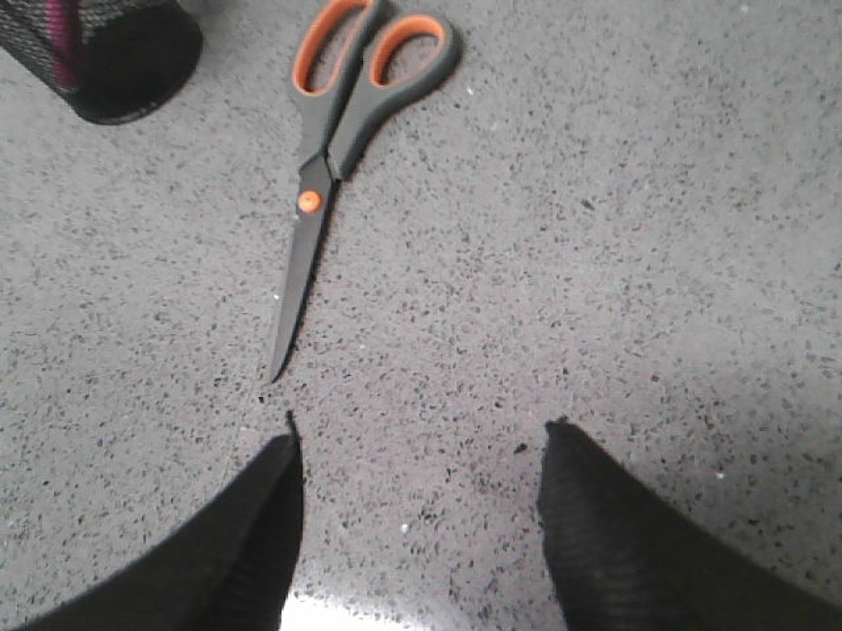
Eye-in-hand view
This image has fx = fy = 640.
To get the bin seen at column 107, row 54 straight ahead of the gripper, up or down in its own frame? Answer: up
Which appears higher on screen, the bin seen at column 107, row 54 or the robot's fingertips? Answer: the bin seen at column 107, row 54
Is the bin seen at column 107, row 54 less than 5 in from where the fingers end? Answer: no
